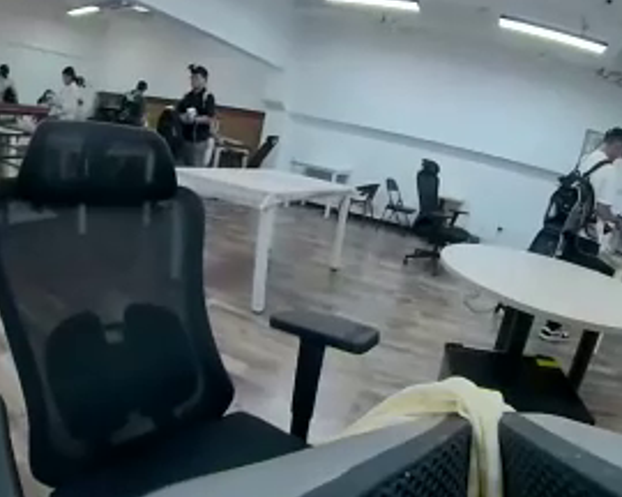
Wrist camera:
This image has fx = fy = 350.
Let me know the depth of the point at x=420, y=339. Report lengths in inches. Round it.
94
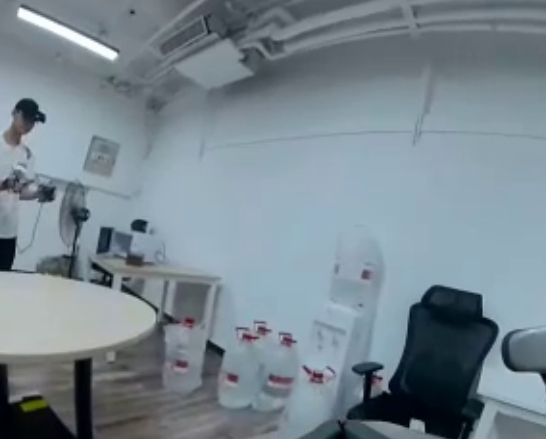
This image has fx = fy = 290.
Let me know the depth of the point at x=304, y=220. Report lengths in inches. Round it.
101
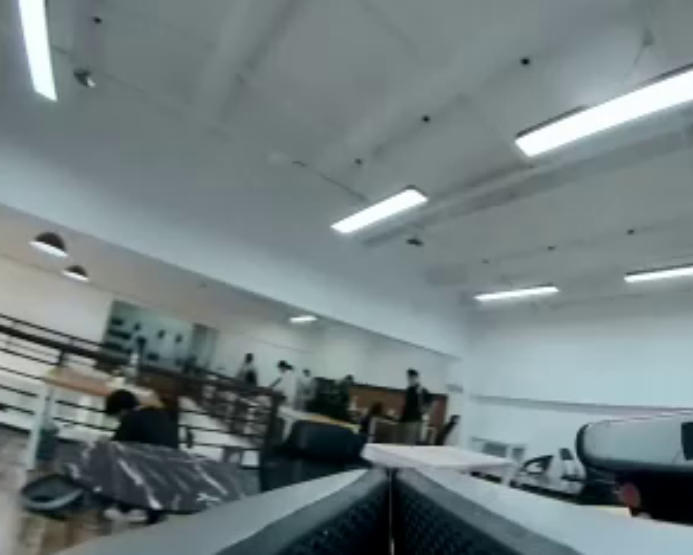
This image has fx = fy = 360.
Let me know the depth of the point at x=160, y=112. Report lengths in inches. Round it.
165
